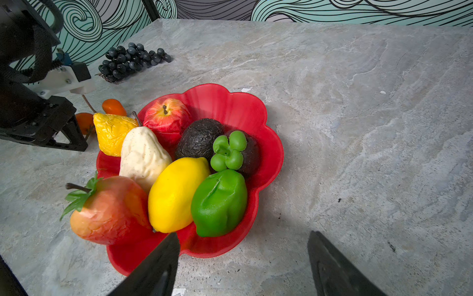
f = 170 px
<question>Would telling the robot to swing its gripper rightward in the camera frame send it away from it or toward it, with respect to the red apple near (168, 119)?</question>
<answer>away from it</answer>
<question>Starting at the middle of the photo, does the path to the wrinkled yellow fruit near (114, 126) head towards or away from the left border?</question>
<answer>towards</answer>
